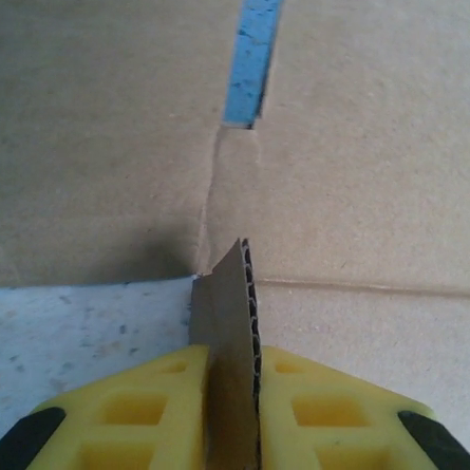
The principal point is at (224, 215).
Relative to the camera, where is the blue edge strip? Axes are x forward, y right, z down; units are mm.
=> 147, 10, -57
